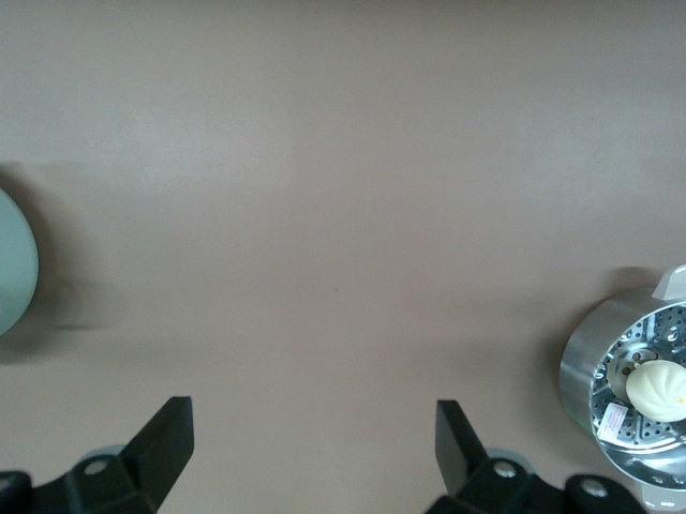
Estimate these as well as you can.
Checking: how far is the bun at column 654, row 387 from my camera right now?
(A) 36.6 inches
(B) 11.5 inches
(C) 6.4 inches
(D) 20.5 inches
D
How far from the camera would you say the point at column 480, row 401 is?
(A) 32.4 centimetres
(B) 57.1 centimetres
B
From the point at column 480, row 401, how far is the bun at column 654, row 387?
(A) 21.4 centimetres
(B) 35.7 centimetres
A
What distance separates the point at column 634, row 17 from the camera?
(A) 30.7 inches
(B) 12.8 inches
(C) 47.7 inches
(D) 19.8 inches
D
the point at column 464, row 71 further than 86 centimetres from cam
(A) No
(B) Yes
A
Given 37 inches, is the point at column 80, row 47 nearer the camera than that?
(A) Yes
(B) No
A
